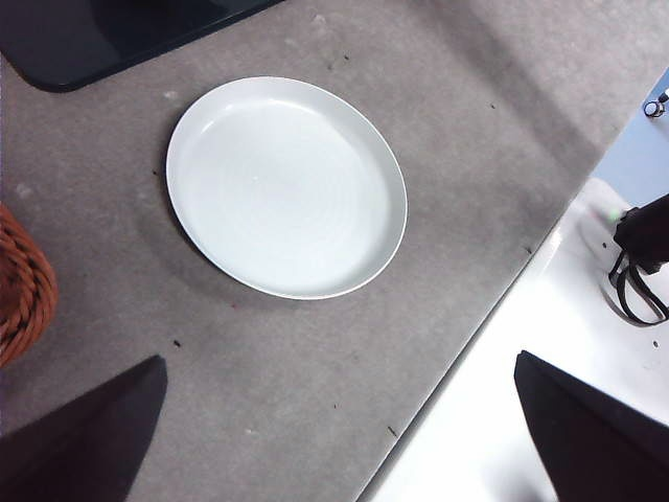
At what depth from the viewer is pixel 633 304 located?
47.8cm

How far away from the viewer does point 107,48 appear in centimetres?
35.4

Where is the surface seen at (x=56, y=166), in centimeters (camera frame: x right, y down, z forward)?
(-18.9, -5.6, 31.6)

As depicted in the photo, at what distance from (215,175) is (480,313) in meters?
0.243

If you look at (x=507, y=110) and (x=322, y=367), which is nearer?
(x=322, y=367)

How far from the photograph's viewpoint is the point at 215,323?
31.8cm

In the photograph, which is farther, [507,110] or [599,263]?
[507,110]

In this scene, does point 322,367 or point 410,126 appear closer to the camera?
point 322,367

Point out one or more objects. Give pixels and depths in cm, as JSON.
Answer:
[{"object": "tray", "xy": [63, 43], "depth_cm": 34.3}, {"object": "plate", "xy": [284, 187], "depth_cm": 37.1}]

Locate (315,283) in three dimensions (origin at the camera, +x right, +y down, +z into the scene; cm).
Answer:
(-2.0, 2.4, 34.9)

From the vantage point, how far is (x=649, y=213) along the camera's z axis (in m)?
0.485

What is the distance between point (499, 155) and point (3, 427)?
0.453 metres

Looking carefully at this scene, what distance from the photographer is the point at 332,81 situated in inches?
17.08

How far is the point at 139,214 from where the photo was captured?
325 mm

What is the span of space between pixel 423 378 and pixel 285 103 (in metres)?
0.248

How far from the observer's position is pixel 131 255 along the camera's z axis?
0.313 meters

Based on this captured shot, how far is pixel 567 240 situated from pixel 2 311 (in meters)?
0.461

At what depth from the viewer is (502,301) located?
0.417 metres
